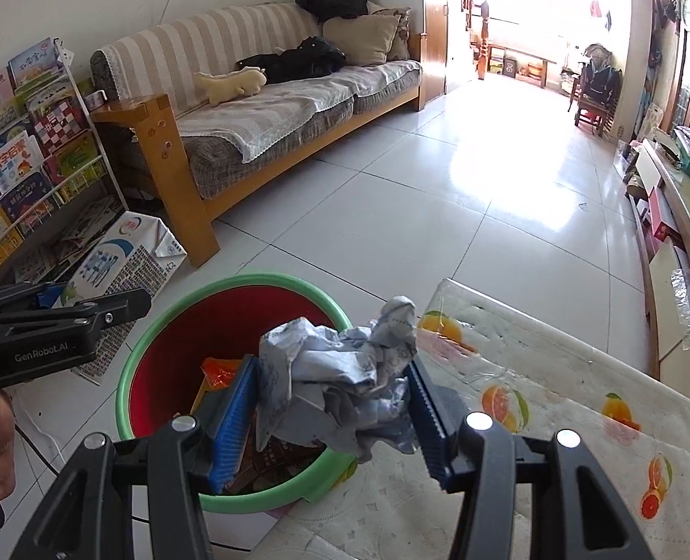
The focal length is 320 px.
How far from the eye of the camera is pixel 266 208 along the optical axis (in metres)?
1.243

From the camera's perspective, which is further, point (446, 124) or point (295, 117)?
point (446, 124)

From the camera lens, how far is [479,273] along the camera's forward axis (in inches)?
38.06

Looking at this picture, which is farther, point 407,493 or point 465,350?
point 465,350

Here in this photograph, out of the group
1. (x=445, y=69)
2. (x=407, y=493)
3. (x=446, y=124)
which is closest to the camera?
(x=407, y=493)

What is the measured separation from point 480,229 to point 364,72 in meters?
1.028

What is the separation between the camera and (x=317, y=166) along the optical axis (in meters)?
1.462

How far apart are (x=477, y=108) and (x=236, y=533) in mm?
2880

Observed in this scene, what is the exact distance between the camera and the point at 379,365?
100mm

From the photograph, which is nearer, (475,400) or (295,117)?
(475,400)

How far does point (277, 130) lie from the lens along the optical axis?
3.293ft

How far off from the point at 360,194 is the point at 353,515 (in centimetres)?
120.4

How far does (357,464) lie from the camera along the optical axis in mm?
234

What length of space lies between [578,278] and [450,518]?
107.9cm

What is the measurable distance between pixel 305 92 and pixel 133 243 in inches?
47.52

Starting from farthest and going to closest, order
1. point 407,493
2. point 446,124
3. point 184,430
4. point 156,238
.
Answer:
point 446,124 > point 407,493 > point 156,238 > point 184,430

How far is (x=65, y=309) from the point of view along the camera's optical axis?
113mm

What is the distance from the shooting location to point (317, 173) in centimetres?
140.5

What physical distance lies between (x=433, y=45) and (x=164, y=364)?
2.568 metres

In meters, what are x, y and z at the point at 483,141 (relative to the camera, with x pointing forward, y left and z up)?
(1.680, -0.852, 0.840)

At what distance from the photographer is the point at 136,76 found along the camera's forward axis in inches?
35.31

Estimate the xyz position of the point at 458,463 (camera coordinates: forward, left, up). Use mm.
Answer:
(62, -27, -43)

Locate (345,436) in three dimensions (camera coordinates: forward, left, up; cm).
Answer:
(9.6, 0.0, -5.2)
